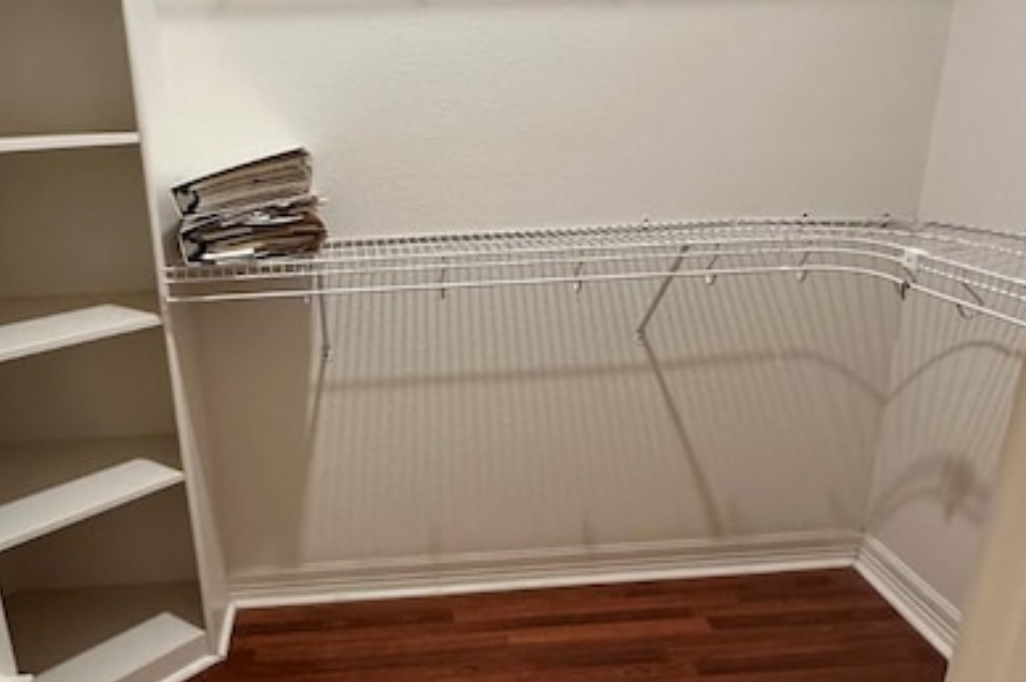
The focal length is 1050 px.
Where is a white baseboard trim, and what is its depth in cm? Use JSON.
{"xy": [546, 569], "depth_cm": 259.2}
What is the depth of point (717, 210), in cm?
230.3
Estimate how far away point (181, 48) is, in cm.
209.4
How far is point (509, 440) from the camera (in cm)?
247.4
